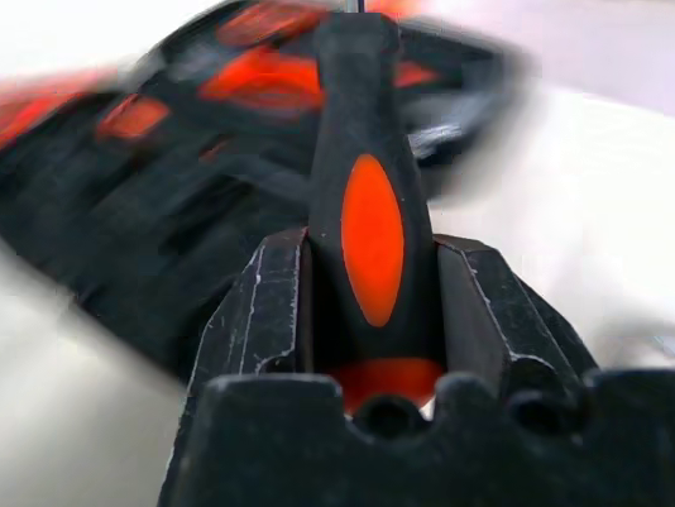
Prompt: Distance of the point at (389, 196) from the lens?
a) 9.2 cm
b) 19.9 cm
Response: a)

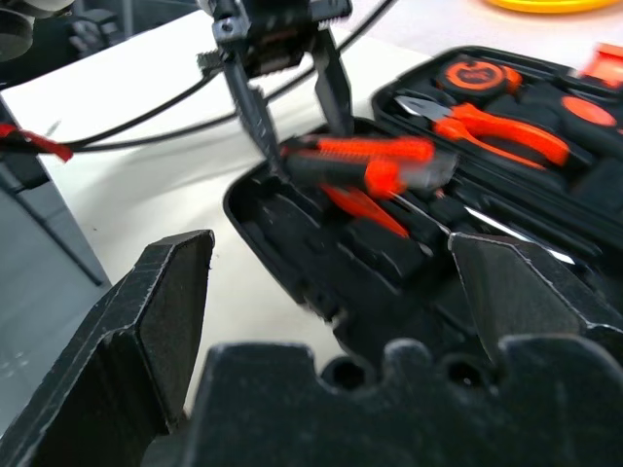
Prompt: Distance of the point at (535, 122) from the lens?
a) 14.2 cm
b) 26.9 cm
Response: b)

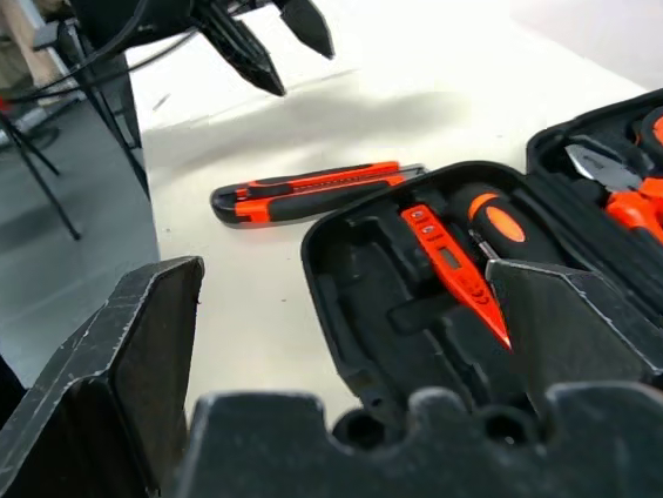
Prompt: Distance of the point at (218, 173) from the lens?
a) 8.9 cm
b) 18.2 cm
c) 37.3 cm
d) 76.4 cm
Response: c)

